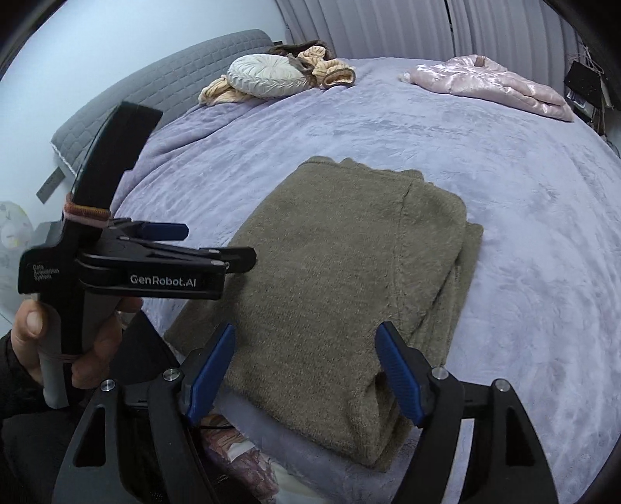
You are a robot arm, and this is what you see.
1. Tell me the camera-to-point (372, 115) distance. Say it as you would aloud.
forty-four centimetres
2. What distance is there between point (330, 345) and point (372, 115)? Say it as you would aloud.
fifty centimetres
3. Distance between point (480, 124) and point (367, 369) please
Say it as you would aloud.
fifty-one centimetres
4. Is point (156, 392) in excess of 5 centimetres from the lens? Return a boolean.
true
